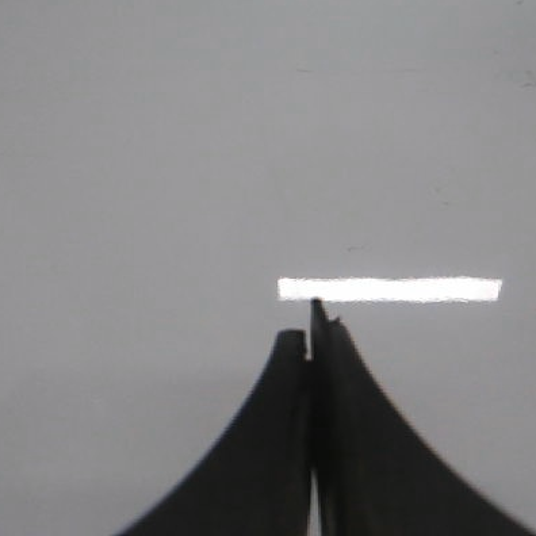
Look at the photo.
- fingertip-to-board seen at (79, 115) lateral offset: left: 127 mm
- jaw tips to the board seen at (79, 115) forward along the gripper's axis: 259 mm
